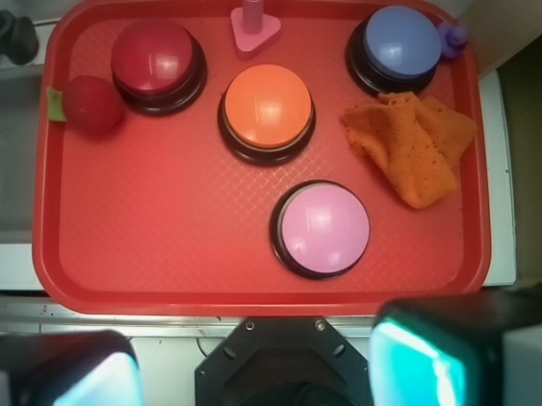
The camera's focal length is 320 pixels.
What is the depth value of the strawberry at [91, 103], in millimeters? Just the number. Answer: 251
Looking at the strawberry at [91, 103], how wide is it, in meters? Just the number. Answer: 0.045
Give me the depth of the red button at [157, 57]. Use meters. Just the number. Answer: 0.258
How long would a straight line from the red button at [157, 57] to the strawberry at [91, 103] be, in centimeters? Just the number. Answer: 6.6
